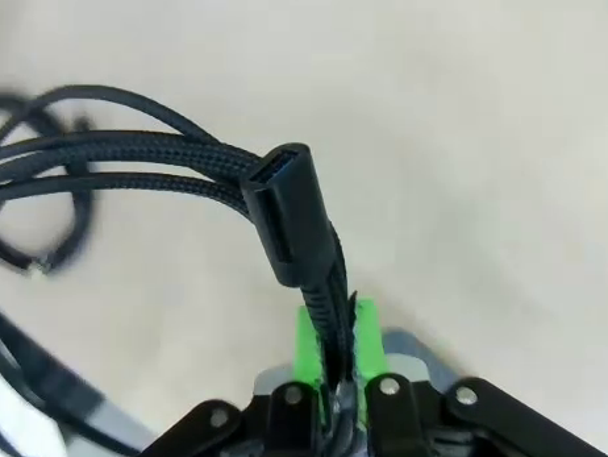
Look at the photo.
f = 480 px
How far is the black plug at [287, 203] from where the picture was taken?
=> 105 millimeters
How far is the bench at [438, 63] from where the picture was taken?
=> 296 millimeters
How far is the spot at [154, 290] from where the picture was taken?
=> 396 millimeters
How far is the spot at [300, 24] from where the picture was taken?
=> 292 millimeters
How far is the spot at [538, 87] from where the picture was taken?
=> 296 millimeters
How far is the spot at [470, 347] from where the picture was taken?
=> 396 millimeters
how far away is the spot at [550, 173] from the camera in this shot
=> 321 millimeters
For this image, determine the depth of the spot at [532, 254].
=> 352 millimeters
